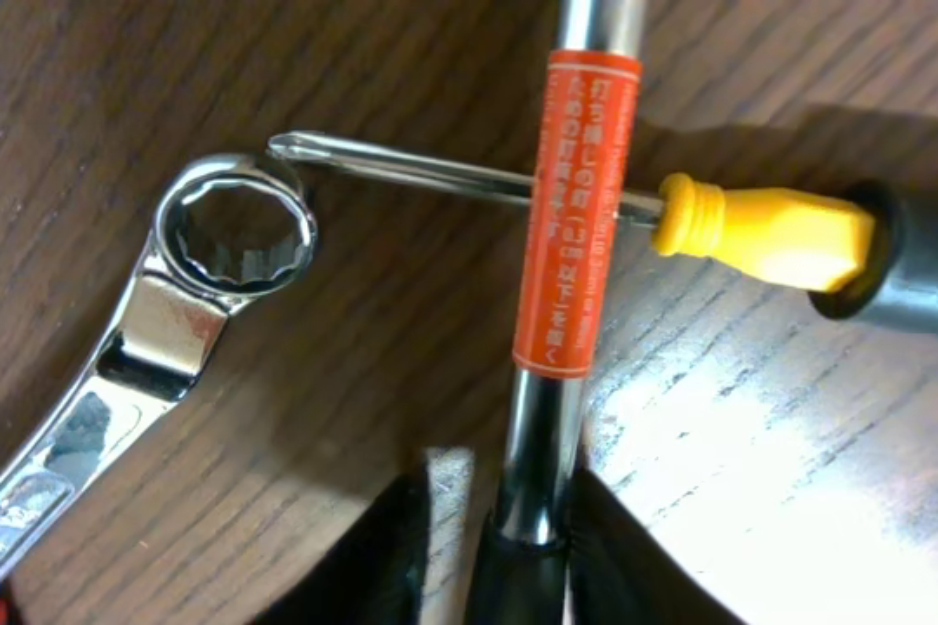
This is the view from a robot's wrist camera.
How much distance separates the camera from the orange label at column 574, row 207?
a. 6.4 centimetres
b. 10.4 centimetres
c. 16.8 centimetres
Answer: a.
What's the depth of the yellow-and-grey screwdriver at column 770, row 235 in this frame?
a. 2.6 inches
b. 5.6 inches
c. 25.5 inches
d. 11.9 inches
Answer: a.
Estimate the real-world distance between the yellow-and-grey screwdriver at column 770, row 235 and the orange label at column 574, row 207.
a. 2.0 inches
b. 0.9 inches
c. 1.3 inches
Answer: b.
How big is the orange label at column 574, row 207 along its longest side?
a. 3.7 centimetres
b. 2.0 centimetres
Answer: a.
